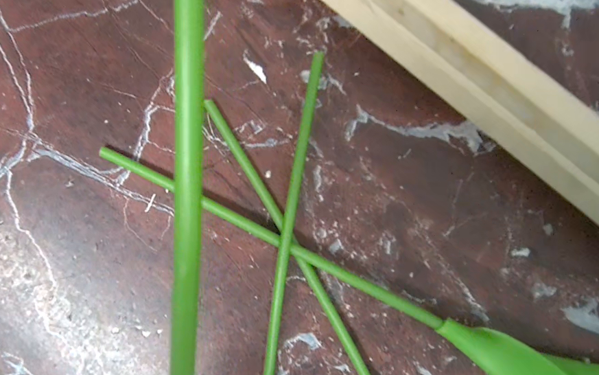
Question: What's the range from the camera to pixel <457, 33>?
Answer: Around 192 millimetres

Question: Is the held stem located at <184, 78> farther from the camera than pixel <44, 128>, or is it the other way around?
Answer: Pixel <44, 128>

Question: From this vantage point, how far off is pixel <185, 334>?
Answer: Around 86 millimetres

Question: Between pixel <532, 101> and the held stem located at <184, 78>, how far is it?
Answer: Around 160 millimetres

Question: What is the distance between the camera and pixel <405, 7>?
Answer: Around 192 millimetres

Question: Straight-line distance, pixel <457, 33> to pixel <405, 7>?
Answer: Around 21 millimetres

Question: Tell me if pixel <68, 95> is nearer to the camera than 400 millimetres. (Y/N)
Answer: Y

